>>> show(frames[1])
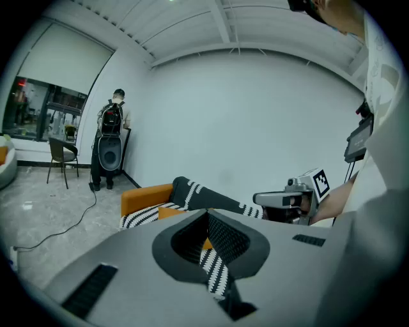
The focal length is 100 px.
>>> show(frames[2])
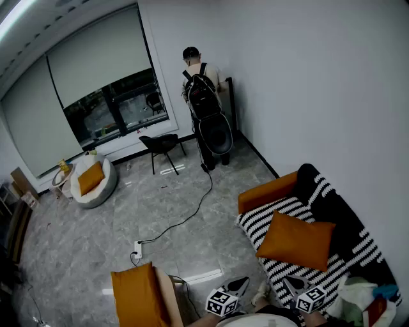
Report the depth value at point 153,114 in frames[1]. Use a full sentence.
Measured from the camera, point 153,114 in frames[1] is 142.4 cm away.
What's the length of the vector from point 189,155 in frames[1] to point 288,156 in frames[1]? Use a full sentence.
The direct distance between point 189,155 in frames[1] and point 288,156 in frames[1] works out to 104.9 cm.
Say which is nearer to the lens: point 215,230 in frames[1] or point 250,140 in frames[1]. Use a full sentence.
Of point 215,230 in frames[1] and point 250,140 in frames[1], the shallower in depth is point 215,230 in frames[1].
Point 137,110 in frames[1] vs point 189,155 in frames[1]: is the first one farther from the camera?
Yep
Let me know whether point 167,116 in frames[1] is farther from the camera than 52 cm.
Yep
